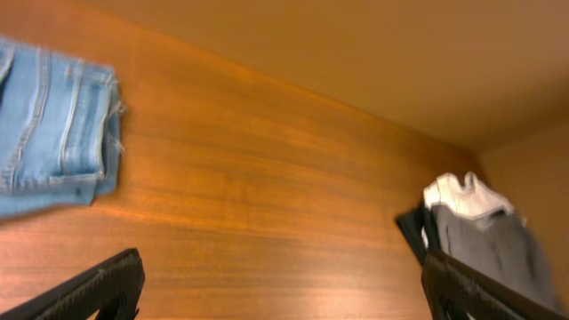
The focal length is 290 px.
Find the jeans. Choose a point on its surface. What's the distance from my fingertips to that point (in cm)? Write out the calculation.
Where the fingertips would meet: at (282, 262), depth ≈ 9.5 cm
Jeans: at (60, 99), depth ≈ 35.8 cm
Ahead = object depth − fingertip depth = 35.8 − 9.5 = 26.3 cm
Right of the fingertips ≈ -28.1 cm
Down from the fingertips ≈ -11.1 cm
Total distance = √(ahead² + right² + down²) = √(26.3² + (-28.1)² + (-11.1)²) = 40.1 cm
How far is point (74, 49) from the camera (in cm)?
45.7
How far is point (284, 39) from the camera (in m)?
0.584
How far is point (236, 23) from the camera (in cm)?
55.0
